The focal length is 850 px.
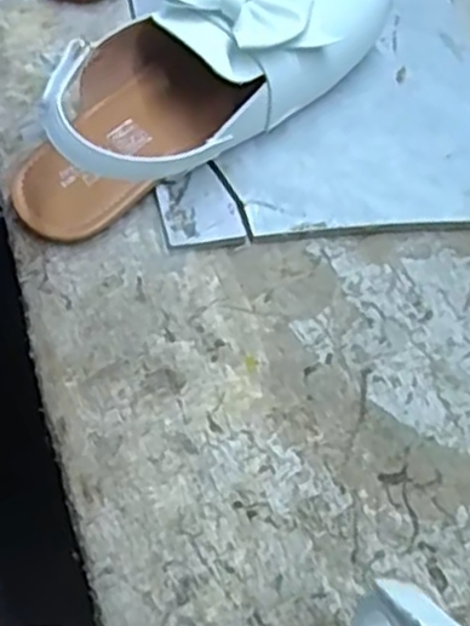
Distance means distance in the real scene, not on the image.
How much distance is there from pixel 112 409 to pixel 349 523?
11.0 cm

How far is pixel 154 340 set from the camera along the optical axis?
388 mm

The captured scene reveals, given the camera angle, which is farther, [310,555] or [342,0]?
[342,0]

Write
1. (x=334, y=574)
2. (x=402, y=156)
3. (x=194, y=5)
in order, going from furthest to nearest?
1. (x=402, y=156)
2. (x=194, y=5)
3. (x=334, y=574)

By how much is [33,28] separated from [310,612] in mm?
332

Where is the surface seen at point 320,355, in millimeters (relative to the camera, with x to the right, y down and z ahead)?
(38, 19, 393)

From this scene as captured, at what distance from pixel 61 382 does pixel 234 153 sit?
144 millimetres

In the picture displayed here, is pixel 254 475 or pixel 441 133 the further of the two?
pixel 441 133

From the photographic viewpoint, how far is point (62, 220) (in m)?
0.398

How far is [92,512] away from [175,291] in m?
0.108

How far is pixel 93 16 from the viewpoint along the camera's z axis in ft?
1.531

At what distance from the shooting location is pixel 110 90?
42.5 centimetres

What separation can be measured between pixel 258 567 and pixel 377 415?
0.276 ft

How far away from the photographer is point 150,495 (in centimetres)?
35.9

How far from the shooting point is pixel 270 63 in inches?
15.27

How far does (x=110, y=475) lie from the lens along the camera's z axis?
36.2cm

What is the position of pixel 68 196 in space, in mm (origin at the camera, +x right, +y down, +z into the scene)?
(-81, -57, 404)

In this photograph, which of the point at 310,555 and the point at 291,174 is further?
the point at 291,174

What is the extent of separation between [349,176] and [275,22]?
0.281 ft

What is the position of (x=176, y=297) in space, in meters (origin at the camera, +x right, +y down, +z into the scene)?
(-0.028, -0.008, 0.399)

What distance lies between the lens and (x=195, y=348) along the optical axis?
0.389m

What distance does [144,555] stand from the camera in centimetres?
34.8

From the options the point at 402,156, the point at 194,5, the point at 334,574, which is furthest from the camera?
the point at 402,156
